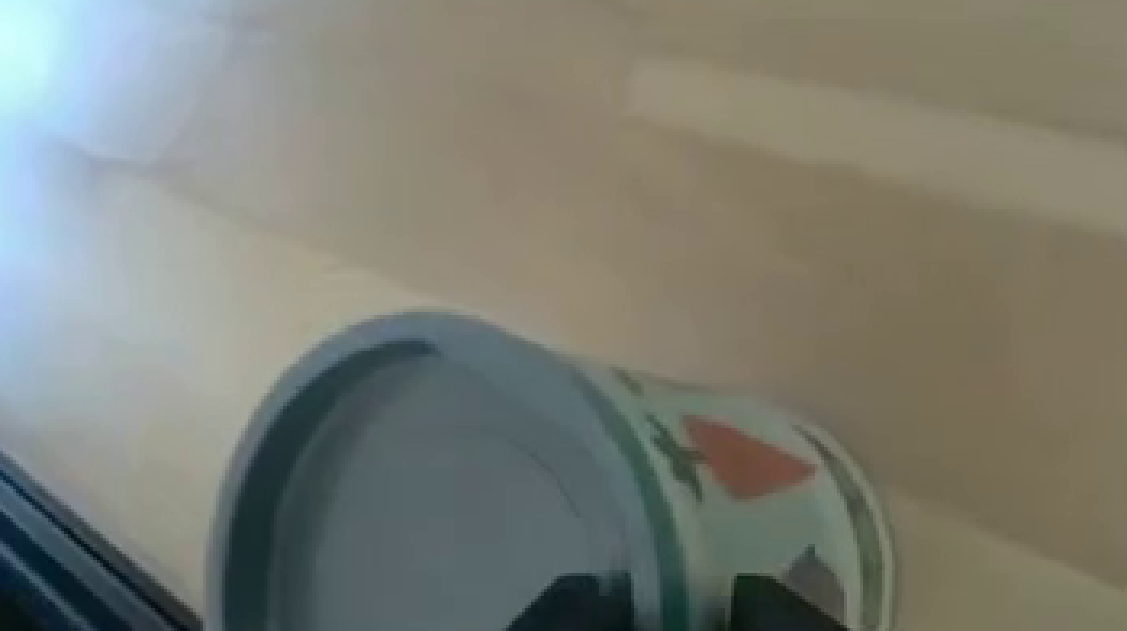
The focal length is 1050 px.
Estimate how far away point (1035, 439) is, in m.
0.16
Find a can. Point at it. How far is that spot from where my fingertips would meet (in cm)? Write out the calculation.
Where the fingertips would meet: pixel (663, 622), depth ≈ 11.0 cm
Can: pixel (468, 465), depth ≈ 12.0 cm
Ahead = object depth - fingertip depth = 12.0 - 11.0 = 1.0 cm
Right of the fingertips ≈ -2.1 cm
Down from the fingertips ≈ -1.6 cm
Total distance = √(ahead² + right² + down²) = √(1.0² + (-2.1)² + (-1.6)²) = 2.8 cm
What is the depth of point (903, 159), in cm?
17.3
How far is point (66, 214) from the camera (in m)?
0.33
